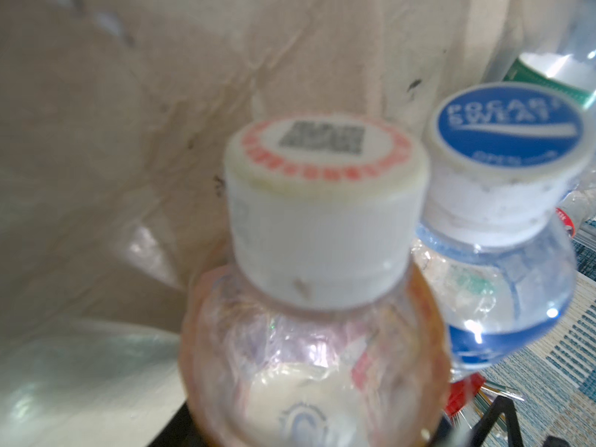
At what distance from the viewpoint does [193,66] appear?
44 mm

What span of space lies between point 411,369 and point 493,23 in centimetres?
10.9

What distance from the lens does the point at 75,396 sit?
2.84 inches

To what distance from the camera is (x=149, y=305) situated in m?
0.069

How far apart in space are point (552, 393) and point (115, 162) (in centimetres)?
79.4

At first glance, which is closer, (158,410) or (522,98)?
(522,98)

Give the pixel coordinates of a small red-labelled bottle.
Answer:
(311, 348)

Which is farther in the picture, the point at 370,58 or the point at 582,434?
the point at 582,434

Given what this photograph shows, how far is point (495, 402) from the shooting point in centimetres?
27.7

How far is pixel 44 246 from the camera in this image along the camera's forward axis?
0.155 ft

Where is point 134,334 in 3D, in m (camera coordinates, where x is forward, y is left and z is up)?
(0.072, 0.045, -0.029)

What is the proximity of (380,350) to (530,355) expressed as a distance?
0.731 meters

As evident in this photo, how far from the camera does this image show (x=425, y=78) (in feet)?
0.259

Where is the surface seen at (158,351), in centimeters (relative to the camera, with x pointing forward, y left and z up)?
(8.1, 4.4, -3.8)

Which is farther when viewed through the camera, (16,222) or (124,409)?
(124,409)

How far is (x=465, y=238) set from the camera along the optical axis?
6.0cm

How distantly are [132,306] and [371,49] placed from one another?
0.283 ft

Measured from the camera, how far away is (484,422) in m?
0.275
